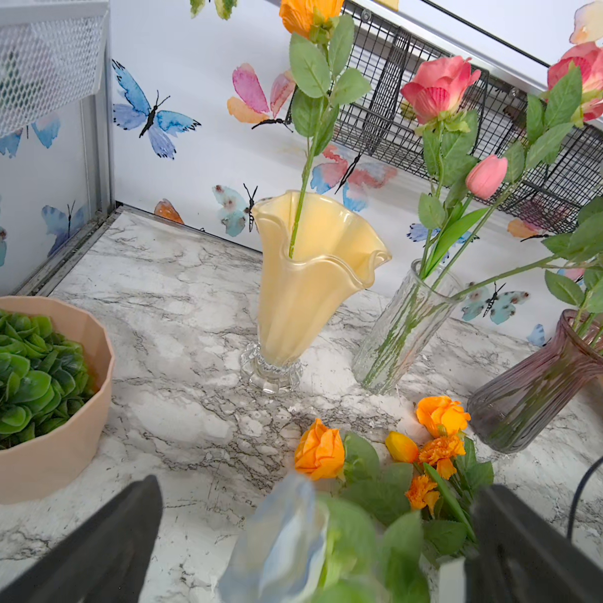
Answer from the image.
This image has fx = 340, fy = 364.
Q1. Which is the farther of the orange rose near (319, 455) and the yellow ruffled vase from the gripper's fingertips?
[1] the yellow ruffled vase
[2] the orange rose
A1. 2

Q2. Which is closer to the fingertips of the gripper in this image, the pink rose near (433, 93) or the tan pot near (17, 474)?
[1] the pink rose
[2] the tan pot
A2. 2

